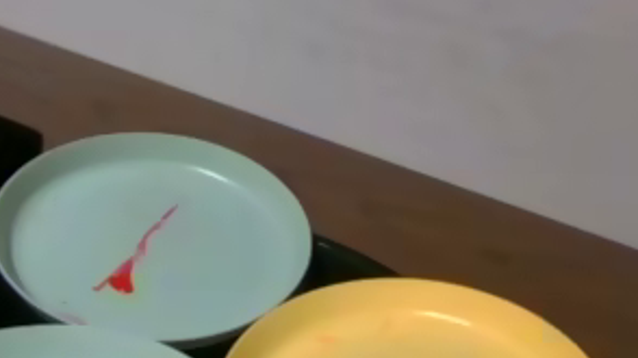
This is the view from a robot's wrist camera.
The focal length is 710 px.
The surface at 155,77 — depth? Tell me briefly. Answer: 76.1 cm, roughly.
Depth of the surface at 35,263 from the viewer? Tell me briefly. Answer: 39.2 cm from the camera.
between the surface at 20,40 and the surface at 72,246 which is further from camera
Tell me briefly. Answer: It would be the surface at 20,40.
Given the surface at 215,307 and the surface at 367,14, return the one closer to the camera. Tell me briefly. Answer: The surface at 215,307, by the look of it.
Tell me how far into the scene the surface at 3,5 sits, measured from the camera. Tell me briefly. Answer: That's 83.0 cm.
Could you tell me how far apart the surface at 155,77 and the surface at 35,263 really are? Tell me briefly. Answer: ~40.0 cm
